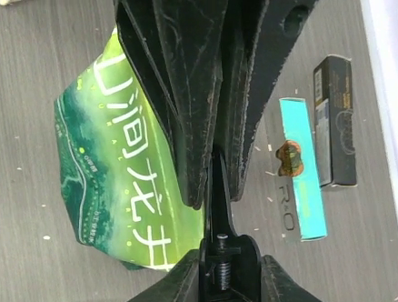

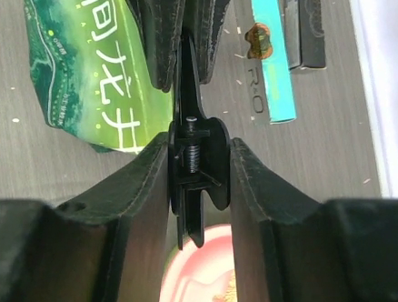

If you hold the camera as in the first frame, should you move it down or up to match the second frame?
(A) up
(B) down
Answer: B
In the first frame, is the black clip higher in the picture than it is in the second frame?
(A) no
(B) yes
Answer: A
